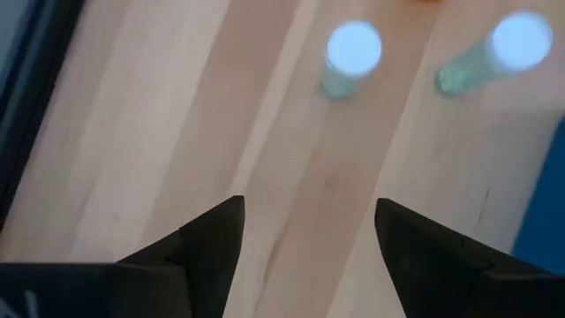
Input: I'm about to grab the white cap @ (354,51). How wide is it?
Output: about 0.025 m
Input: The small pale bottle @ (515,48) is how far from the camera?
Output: about 0.131 m
